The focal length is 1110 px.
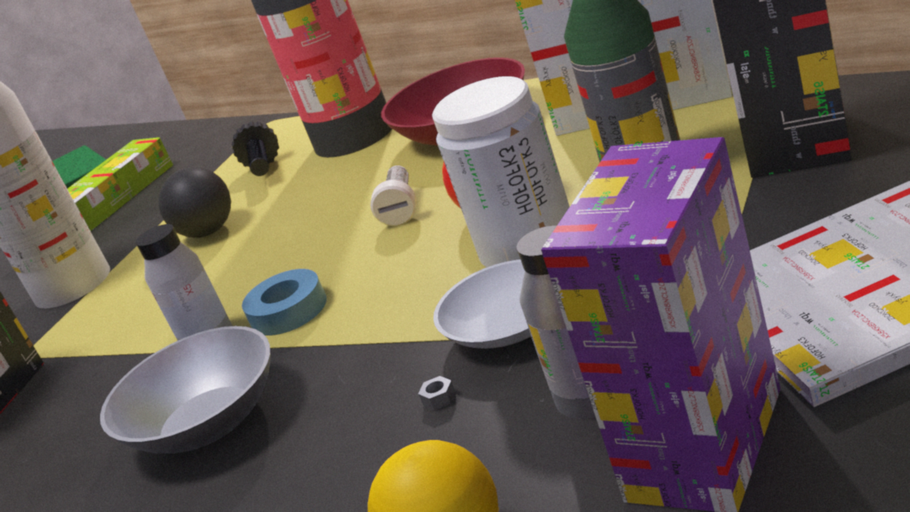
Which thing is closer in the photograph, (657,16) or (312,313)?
(312,313)

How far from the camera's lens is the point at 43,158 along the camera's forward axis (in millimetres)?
991

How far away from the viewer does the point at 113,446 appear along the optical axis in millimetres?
784

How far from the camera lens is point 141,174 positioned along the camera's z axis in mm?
1224

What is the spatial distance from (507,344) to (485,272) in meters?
0.084

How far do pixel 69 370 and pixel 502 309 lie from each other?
0.379m

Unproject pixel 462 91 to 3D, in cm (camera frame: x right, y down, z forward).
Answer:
(0.5, -11.8, 79.8)

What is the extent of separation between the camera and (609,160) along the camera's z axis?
21.86 inches

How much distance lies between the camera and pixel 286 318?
0.838m

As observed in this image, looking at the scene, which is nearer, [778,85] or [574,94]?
[778,85]

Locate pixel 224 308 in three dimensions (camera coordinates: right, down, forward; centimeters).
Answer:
(-18.9, 4.3, 91.2)

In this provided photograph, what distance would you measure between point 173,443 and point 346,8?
52.1cm

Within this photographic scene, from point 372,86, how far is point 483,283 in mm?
391

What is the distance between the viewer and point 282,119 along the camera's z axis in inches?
50.37

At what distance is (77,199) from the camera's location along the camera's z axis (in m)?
1.153

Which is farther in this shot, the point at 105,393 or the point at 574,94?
the point at 574,94

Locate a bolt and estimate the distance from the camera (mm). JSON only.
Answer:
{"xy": [255, 146], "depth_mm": 1125}

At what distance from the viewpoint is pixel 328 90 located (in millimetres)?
1085
